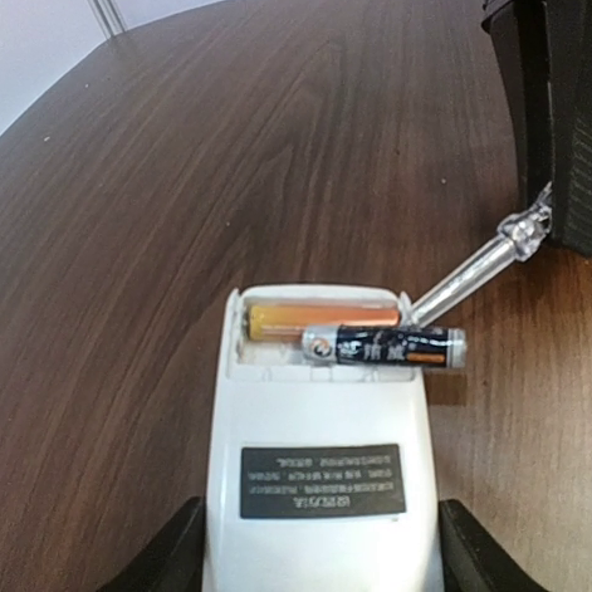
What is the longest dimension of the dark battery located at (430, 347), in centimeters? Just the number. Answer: 4.2
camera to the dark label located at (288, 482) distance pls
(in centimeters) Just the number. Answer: 8.8
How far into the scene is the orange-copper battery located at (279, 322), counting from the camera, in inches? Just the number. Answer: 4.7
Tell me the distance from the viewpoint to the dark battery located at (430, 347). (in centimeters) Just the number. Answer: 10.3
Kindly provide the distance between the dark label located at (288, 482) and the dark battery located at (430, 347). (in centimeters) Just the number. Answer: 4.7
